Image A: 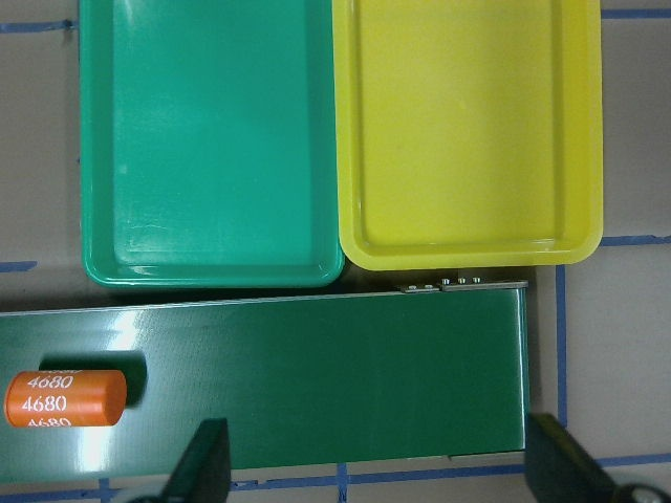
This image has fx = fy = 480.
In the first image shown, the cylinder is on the left.
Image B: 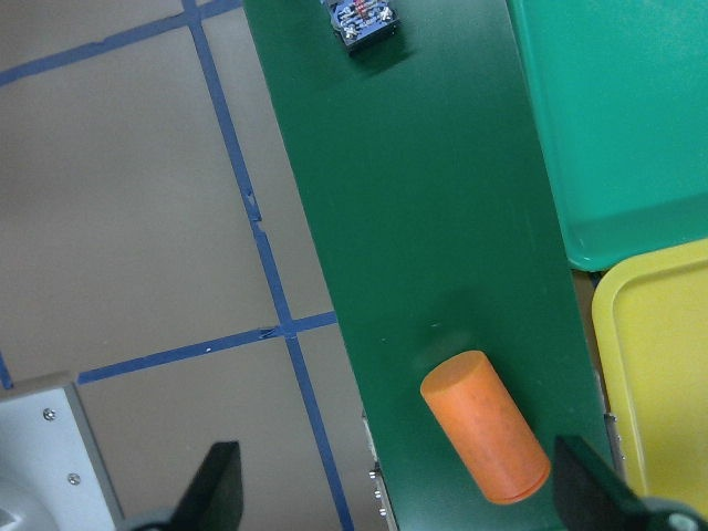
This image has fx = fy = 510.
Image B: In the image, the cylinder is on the right.
